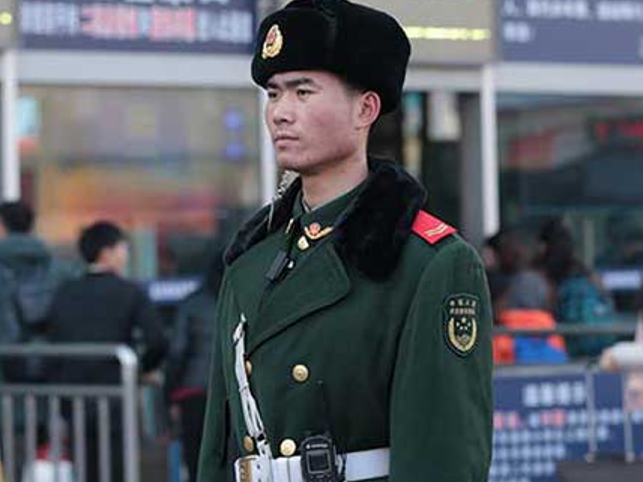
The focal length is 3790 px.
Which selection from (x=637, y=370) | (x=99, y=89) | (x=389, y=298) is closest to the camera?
(x=389, y=298)

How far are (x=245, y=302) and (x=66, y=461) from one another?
33.7 feet

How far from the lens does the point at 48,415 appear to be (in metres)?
16.7

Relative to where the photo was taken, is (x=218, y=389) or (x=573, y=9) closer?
(x=218, y=389)

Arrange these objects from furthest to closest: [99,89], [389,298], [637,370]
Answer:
[99,89], [637,370], [389,298]

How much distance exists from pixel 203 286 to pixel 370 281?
35.2 ft

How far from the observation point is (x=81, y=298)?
17.1 metres

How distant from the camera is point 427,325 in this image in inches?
234

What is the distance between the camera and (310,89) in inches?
243

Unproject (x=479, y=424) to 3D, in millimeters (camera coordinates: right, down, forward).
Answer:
(251, 290, 6008)

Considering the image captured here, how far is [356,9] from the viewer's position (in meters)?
6.29

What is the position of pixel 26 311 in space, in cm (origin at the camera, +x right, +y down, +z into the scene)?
(-137, 33, 1765)

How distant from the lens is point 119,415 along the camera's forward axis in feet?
53.1

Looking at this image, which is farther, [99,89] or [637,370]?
[99,89]

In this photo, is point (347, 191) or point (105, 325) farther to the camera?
point (105, 325)

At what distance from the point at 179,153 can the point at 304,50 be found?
51.1 ft

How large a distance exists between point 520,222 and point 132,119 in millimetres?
3034

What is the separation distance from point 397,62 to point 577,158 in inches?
686

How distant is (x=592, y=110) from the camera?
23.8 meters

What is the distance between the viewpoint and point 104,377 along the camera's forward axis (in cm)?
1662

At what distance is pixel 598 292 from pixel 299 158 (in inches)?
554

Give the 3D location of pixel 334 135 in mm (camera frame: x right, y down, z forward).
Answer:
(21, -171, 6176)

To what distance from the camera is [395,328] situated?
6.02m
